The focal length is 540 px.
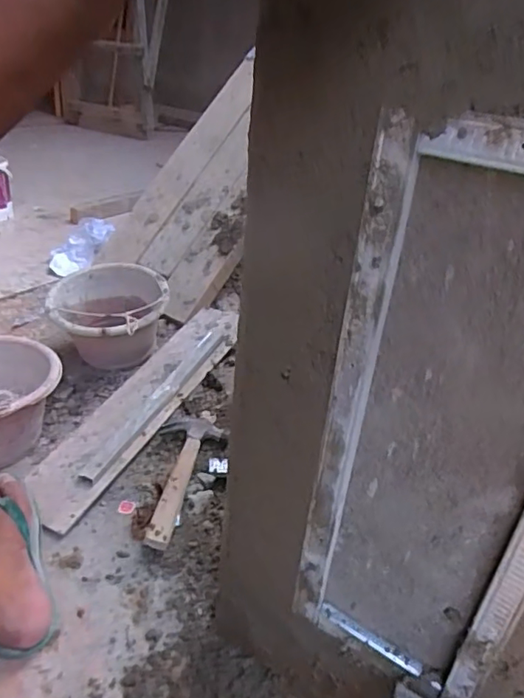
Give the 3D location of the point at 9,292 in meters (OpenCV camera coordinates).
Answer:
(-0.675, -0.151, 1.444)

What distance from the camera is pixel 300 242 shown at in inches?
17.33

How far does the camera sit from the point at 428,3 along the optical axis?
328 millimetres

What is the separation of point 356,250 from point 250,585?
432 millimetres

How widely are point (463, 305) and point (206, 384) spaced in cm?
74.0

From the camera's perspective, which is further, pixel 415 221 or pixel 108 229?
pixel 108 229

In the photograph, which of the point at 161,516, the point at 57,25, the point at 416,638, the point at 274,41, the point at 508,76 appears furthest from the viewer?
the point at 161,516

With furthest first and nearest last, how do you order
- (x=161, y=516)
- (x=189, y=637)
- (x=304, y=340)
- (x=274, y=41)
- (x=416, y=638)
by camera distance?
(x=161, y=516)
(x=189, y=637)
(x=416, y=638)
(x=304, y=340)
(x=274, y=41)

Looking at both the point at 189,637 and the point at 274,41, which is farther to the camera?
the point at 189,637

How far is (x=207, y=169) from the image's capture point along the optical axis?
142.9cm

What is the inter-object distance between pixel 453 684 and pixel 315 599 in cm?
15.4

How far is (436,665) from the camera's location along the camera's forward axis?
21.38 inches

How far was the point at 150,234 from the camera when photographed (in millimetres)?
1424

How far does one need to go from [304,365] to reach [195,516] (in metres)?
0.48

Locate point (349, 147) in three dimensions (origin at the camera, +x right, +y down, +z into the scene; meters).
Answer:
(0.062, -0.142, 0.382)

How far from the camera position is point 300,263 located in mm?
447

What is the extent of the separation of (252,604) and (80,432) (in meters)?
0.51

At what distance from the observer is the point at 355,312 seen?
0.43 meters

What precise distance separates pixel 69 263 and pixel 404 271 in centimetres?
136.0

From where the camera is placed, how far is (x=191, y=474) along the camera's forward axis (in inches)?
35.63

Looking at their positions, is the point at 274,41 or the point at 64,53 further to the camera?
the point at 274,41

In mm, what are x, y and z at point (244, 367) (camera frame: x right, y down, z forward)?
(-17, 18, 526)

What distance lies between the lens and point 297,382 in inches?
19.96
